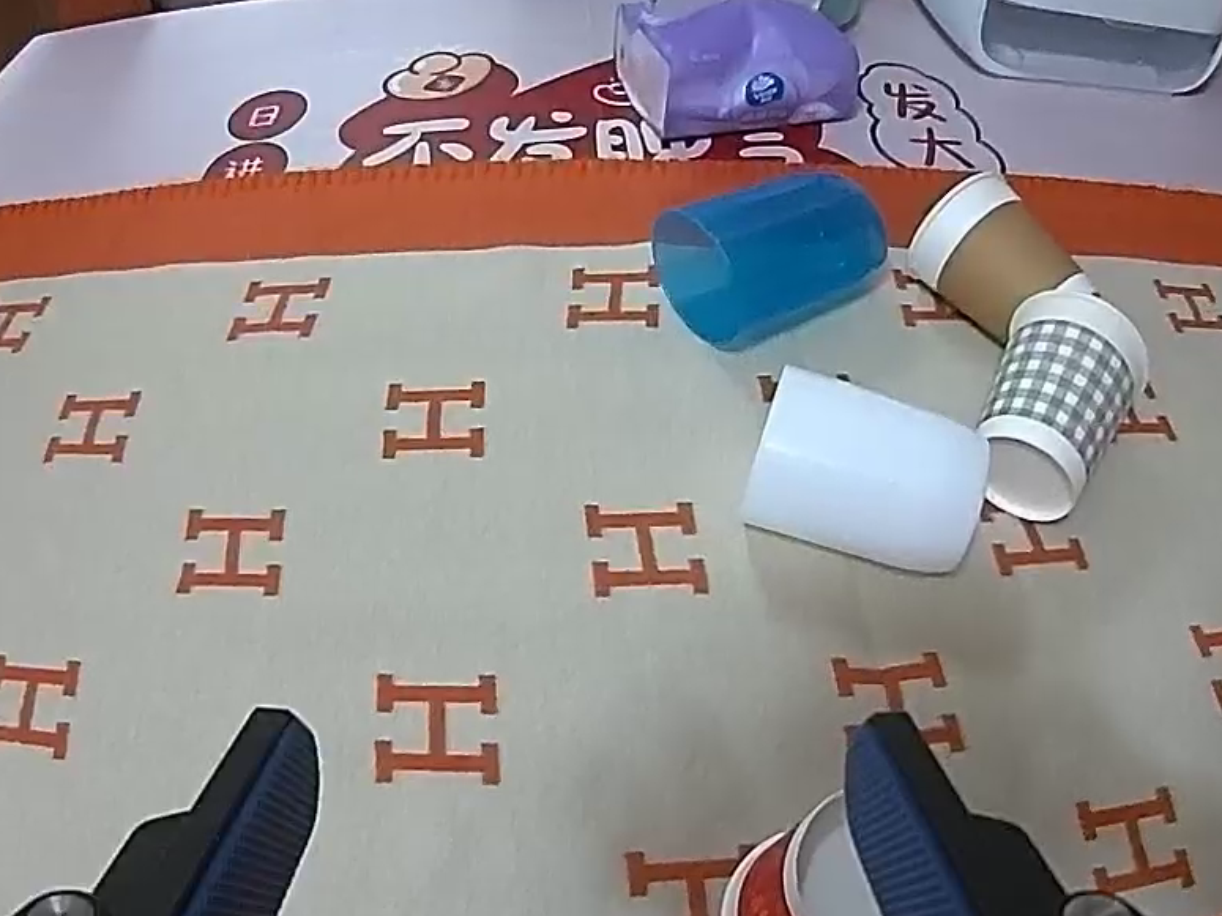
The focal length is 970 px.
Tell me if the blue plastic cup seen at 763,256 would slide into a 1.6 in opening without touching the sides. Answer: no
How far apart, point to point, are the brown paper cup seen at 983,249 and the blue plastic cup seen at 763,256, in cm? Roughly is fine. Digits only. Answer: 12
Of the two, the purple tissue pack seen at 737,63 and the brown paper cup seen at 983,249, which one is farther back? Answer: purple tissue pack
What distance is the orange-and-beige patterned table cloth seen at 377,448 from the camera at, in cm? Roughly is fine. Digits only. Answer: 44
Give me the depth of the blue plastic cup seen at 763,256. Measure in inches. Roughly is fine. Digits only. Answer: 17
